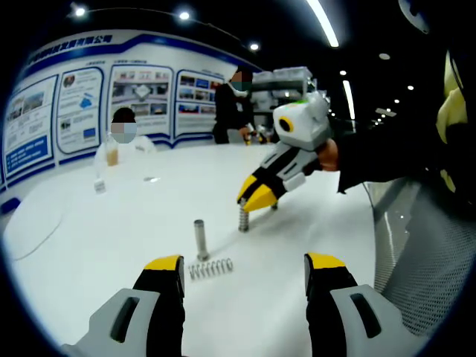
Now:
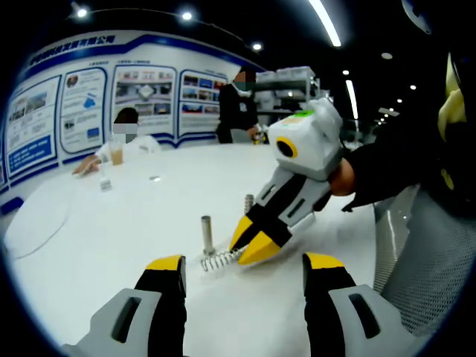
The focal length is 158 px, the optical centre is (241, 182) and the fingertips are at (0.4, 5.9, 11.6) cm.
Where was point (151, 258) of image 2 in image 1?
[149, 259]
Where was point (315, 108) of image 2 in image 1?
[308, 98]
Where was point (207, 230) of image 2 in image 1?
[201, 235]
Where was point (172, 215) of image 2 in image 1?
[167, 217]
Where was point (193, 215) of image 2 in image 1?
[187, 218]
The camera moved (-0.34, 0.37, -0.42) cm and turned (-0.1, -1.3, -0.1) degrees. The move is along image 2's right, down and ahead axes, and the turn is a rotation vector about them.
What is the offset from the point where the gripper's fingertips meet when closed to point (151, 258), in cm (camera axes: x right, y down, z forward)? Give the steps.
Match in image 1: (149, 259)
Lens distortion: too large to triangulate
Depth by eye ≈ 17.0 cm
Right of the camera ≈ -12.1 cm
Down from the camera ≈ 10.3 cm
From the fingertips = (right, down, depth) − fingertips = (-12.1, 10.3, 17.0) − (0.4, 5.9, 11.6) = (-12.5, 4.4, 5.4) cm
Between the fingers? no
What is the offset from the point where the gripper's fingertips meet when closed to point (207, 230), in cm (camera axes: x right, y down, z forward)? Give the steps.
Match in image 1: (201, 235)
Lens distortion: small
With the camera's turn undone = (201, 235) rotated by (0.1, 1.3, 0.1) degrees = (205, 234)
Disparity in y = 234 − 230 = 4 px, too small to triangulate
Depth by eye ≈ 17.9 cm
Right of the camera ≈ -4.0 cm
Down from the camera ≈ 5.8 cm
From the fingertips = (right, down, depth) − fingertips = (-4.0, 5.8, 17.9) − (0.4, 5.9, 11.6) = (-4.4, -0.1, 6.3) cm
Between the fingers? no
